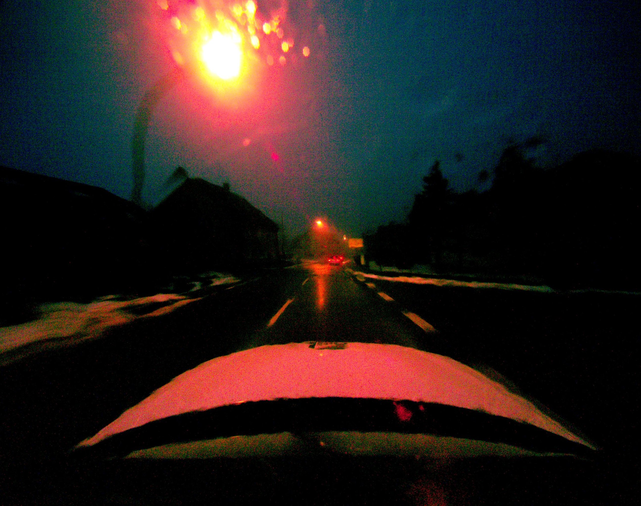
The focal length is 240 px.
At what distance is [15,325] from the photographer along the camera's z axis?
4973mm

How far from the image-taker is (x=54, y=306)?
666 centimetres

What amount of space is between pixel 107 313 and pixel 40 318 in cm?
191

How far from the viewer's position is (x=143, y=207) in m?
7.96

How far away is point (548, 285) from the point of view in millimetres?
9905

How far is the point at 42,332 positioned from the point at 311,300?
586cm

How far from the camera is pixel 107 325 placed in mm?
4817

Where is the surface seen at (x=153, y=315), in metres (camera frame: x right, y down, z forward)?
(-4.39, 1.62, 6.14)

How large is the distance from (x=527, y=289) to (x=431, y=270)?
6.57 m

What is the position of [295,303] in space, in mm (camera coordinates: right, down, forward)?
(-881, 1551, 7287)

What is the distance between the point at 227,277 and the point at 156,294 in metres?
6.80

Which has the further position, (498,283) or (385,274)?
(385,274)

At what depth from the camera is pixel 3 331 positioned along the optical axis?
475cm

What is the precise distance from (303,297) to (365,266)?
657 inches

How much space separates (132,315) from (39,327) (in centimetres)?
157

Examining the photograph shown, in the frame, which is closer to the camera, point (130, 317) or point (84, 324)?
point (84, 324)

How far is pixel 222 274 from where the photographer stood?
1512 centimetres

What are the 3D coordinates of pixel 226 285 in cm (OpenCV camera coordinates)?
(-488, 165, 1184)

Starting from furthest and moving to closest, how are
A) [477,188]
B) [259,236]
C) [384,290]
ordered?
[259,236]
[477,188]
[384,290]

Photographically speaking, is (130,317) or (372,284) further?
(372,284)

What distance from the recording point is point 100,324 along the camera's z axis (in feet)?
15.7

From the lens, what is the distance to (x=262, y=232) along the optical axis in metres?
33.5

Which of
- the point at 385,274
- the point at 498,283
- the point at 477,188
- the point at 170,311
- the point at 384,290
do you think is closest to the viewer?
the point at 170,311
